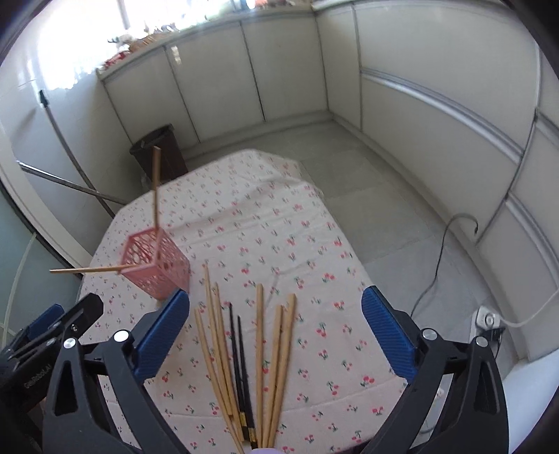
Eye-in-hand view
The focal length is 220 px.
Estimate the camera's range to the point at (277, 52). 84.8 cm
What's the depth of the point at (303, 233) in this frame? 35.7 cm
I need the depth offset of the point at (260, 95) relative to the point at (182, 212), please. 57.8 cm
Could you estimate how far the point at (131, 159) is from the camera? 98.2 cm
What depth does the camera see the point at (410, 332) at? 6.6 cm
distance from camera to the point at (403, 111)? 56.4 cm
